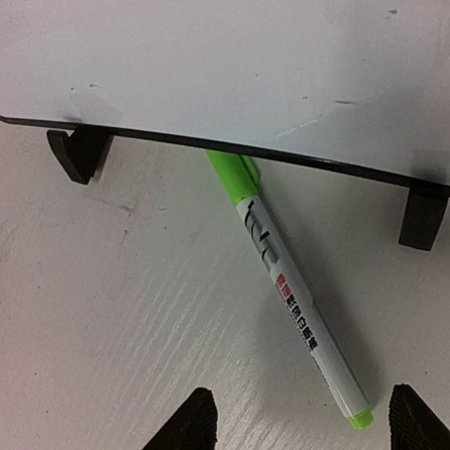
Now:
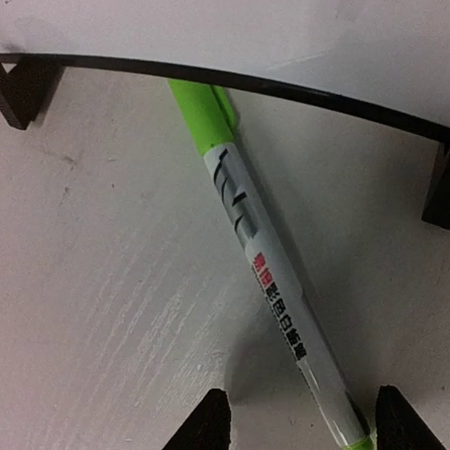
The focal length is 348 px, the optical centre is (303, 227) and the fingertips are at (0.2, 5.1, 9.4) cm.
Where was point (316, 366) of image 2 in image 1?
[325, 355]
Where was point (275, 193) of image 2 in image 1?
[290, 230]
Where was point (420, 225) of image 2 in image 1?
[397, 247]
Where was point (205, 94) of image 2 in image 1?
[234, 160]
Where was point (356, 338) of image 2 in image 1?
[355, 333]
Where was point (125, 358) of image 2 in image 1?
[179, 360]
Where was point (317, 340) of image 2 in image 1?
[325, 335]
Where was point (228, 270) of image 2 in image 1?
[258, 288]
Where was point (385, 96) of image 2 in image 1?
[364, 158]
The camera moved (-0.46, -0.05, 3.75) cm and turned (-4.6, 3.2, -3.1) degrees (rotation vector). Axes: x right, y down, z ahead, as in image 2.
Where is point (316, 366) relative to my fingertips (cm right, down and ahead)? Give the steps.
Match in image 1: (325, 355)
Lens distortion: small
Without the rotation = (325, 355) rotated by (4.6, -3.2, 3.1) degrees = (299, 324)
Shift in y = 324 - 366 = -42 px
Pixels from centre = 324 - 227 = 97 px
Depth = (focal length × move down - pixels from centre × move ahead) / shift = (348 × (-0.05) - 97 × 3.75) / (-42) = (-17.4 - 363.75) / (-42) = -381.15 / (-42) = 9.1 cm
Right of the camera ≈ 0.4 cm
Down from the camera ≈ 3.8 cm
Offset = (right, down, depth) - fingertips = (0.4, 3.8, 9.1) - (0.2, 5.1, 9.4) = (0.2, -1.3, -0.3) cm
If I closed now, would that point be between the fingertips? maybe
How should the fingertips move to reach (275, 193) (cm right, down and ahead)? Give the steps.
Match in image 1: (290, 230)
Lens distortion: small
Without the rotation = (290, 230) rotated by (4.6, -3.2, 3.1) degrees = (271, 201)
Shift in y = 201 - 193 = 8 px, too small to triangulate
Estimated depth ≈ 10.2 cm
Right of the camera = (x - centre x) × depth / focal length = (275 - 303) × 10.2 / 348 = -0.8 cm
Down from the camera = (y - centre y) × depth / focal length = (193 - 227) × 10.2 / 348 = -1.0 cm
Offset = (right, down, depth) - fingertips = (-0.8, -1.0, 10.2) - (0.2, 5.1, 9.4) = (-1.0, -6.1, 0.8) cm
If I closed now, would that point be between the fingertips? no
